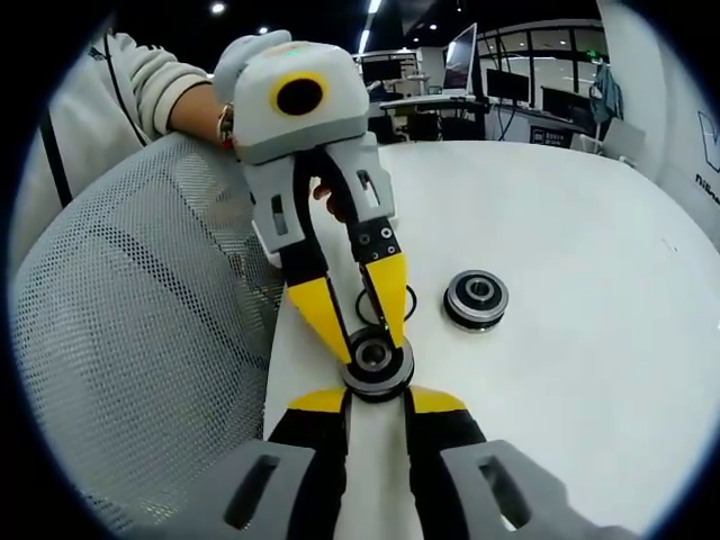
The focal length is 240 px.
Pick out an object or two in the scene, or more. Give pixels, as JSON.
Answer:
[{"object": "loose rubber ring", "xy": [360, 305]}]

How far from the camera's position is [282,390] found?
131mm

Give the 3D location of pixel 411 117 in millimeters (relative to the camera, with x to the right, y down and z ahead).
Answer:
(565, -2261, 2816)

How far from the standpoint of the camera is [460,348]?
0.446 feet

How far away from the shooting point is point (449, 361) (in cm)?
13.1

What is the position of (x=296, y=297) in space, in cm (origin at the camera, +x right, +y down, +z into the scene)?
(-3.7, 1.0, 11.4)

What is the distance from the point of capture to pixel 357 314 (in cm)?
16.8

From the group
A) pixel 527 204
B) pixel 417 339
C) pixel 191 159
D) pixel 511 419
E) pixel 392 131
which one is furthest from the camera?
pixel 392 131

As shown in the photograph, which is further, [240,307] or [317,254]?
[240,307]

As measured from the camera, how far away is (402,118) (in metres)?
2.945

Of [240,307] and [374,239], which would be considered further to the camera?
[240,307]

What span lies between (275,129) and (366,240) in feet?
0.258

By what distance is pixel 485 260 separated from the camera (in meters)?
0.187

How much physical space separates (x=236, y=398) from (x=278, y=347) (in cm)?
7.6

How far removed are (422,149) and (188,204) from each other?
45.1 cm

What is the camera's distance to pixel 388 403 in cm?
11.9

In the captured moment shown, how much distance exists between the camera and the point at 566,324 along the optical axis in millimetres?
128

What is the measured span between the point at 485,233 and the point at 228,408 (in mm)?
282
